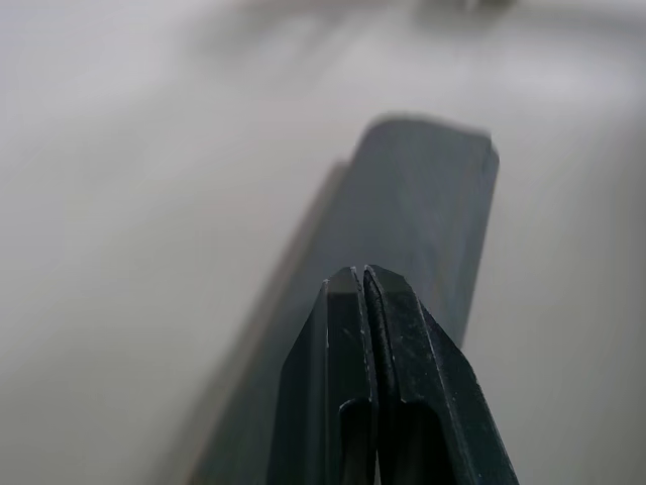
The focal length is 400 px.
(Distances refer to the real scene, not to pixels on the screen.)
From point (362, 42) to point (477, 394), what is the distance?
24.9 centimetres

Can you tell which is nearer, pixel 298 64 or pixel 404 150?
pixel 404 150

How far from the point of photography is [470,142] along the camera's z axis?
143 millimetres

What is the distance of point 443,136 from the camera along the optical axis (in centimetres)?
14.5

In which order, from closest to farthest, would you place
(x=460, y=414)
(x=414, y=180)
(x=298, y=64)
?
(x=460, y=414) < (x=414, y=180) < (x=298, y=64)

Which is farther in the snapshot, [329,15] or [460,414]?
[329,15]

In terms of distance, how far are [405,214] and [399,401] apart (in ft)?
0.26

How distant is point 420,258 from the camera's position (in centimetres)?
12.2

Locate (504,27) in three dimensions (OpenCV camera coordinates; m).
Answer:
(0.118, -0.142, 0.258)

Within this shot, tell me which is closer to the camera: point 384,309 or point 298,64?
point 384,309

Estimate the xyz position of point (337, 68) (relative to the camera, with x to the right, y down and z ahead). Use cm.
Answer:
(0.9, -10.7, 24.1)

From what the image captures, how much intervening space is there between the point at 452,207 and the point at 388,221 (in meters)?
0.02

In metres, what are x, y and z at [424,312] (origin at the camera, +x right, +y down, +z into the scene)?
(0.018, 0.012, 0.073)

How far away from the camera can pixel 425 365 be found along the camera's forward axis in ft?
0.20

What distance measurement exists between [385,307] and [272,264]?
9.4 cm

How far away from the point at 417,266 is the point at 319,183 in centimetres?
7.7

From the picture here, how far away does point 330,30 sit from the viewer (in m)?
0.27

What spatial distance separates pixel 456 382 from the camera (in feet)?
0.20

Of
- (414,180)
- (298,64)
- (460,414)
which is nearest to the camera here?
(460,414)

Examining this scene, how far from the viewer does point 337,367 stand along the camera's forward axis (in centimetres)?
6.1

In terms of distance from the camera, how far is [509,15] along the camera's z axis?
0.874 ft

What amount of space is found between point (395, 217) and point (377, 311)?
0.208 ft

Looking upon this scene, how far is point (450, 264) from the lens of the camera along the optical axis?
123 millimetres
